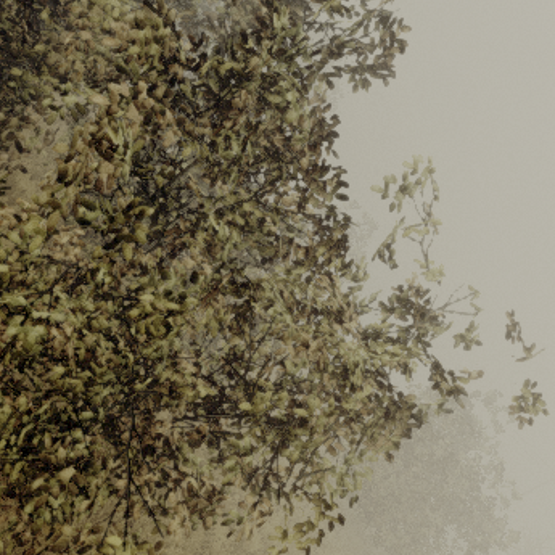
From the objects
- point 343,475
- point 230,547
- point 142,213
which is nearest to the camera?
point 142,213

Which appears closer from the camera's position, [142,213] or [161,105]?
[142,213]

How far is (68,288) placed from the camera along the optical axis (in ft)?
13.3

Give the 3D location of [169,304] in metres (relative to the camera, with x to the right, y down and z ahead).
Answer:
(-0.62, 0.15, 2.99)

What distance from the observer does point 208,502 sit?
475cm

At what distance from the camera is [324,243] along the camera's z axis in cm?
401

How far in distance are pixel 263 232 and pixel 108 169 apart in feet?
5.84

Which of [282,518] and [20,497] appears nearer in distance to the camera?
[20,497]

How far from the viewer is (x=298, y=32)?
3.37 metres

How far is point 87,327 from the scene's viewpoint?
469 centimetres

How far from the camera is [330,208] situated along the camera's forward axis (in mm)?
4361

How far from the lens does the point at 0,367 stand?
433 cm

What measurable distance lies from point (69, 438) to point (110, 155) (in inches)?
82.3

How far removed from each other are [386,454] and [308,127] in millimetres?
3352

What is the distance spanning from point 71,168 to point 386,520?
65.8 ft

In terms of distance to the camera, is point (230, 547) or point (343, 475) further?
point (230, 547)

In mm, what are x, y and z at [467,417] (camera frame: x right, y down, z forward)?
(7500, 5438, 20559)

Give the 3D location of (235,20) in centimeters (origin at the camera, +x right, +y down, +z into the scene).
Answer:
(-51, -314, 607)

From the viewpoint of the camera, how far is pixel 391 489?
18.2m

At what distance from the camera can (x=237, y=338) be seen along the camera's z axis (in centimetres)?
409

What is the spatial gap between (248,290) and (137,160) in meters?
1.49

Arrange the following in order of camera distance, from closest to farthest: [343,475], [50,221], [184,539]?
[50,221], [343,475], [184,539]

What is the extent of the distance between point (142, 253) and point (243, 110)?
4.63ft
